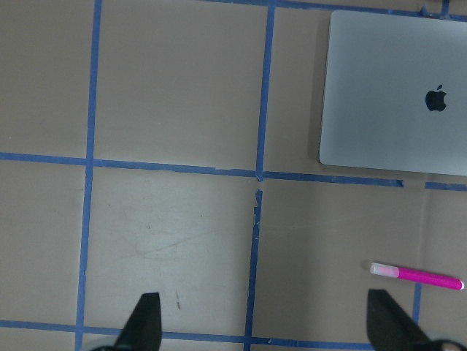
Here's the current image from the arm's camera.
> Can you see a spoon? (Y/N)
N.
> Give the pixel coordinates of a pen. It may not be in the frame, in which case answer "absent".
(x=416, y=275)
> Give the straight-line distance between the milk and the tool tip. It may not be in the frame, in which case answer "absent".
absent
